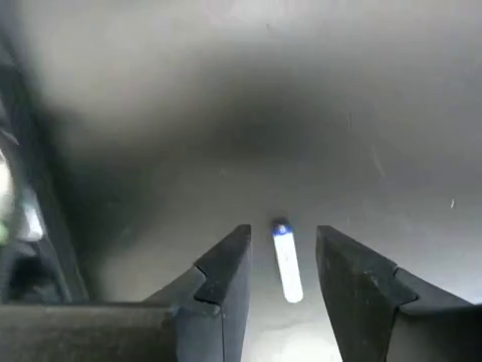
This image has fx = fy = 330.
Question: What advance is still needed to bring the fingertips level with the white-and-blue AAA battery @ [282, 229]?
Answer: 0.05 m

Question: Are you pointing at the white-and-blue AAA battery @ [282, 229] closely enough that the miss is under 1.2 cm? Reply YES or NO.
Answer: NO

